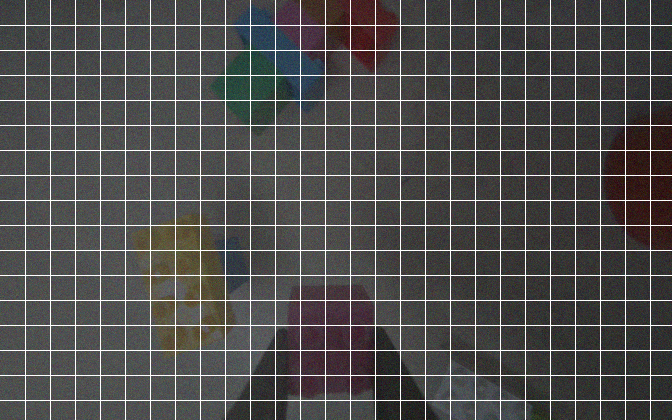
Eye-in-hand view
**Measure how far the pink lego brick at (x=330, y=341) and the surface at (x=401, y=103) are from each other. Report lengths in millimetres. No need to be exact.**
Approx. 175 mm.

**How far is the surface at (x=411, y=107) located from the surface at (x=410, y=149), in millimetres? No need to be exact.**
Approx. 33 mm.

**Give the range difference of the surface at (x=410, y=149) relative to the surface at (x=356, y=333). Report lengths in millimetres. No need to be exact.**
Approx. 110 mm.

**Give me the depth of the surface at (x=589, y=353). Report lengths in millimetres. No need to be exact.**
Approx. 194 mm.

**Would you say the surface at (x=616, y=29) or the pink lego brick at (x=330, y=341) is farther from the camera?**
The surface at (x=616, y=29).

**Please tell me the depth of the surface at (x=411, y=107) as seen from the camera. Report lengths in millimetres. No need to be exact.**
Approx. 196 mm.

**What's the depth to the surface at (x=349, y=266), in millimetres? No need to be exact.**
Approx. 189 mm.

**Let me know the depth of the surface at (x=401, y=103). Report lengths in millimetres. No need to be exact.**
Approx. 195 mm.

